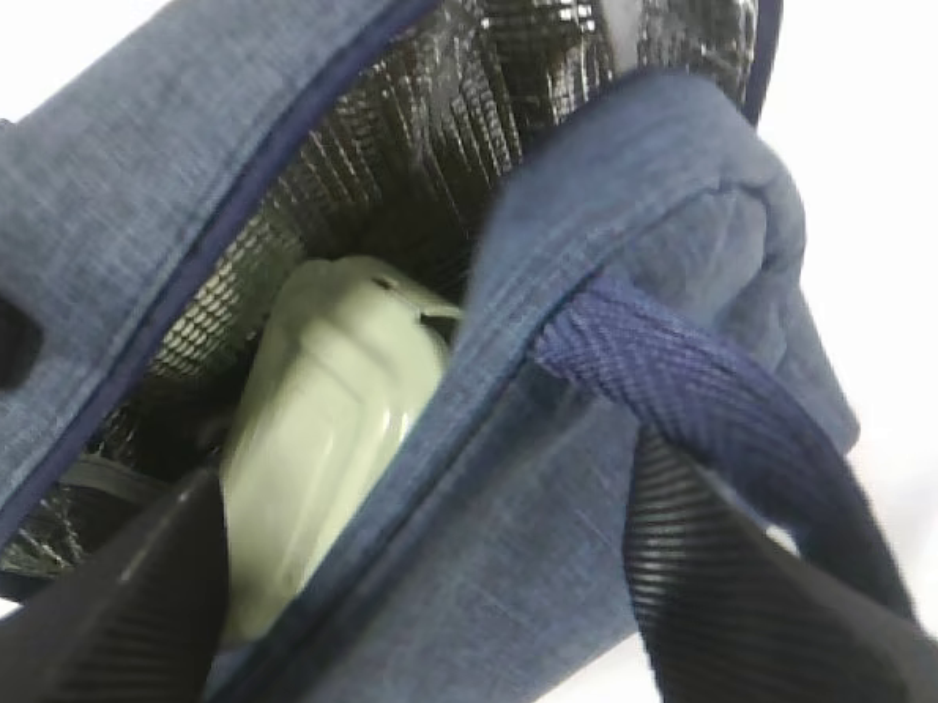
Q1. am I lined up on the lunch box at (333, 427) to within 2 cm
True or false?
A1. false

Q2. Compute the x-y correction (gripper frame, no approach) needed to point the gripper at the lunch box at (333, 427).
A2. left by 2.3 cm, then down by 2.4 cm

